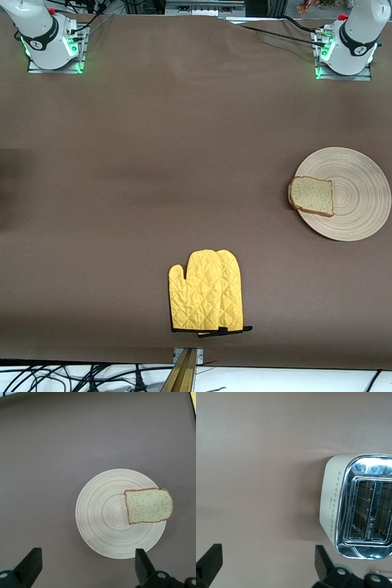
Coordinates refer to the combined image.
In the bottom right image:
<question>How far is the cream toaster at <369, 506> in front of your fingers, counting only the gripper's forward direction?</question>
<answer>18.6 cm.</answer>
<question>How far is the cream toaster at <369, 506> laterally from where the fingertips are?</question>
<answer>Right by 21.1 cm.</answer>
